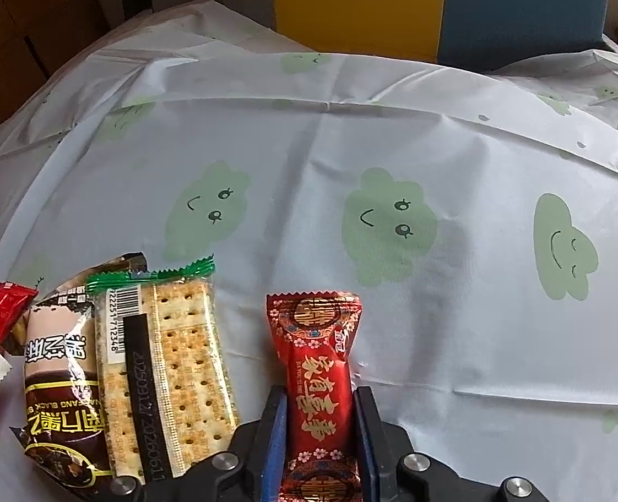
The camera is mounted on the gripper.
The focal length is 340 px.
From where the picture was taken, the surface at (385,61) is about 24.8 centimetres away.
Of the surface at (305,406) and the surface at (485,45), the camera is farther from the surface at (485,45).
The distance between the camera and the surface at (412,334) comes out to 12.5 centimetres.
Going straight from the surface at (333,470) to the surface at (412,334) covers 6.1 centimetres.
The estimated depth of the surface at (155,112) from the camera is 22.2 centimetres.
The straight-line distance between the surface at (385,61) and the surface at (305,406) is 26.5 centimetres.
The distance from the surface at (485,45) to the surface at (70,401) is 82.4 centimetres.
